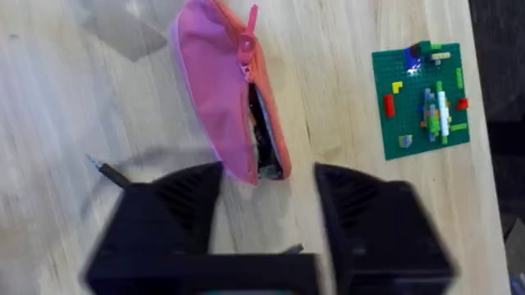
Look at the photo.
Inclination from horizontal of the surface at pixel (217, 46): 56 deg
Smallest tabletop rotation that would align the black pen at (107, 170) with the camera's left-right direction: 42 deg
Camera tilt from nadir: 15 deg
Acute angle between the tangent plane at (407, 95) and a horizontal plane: 2 deg
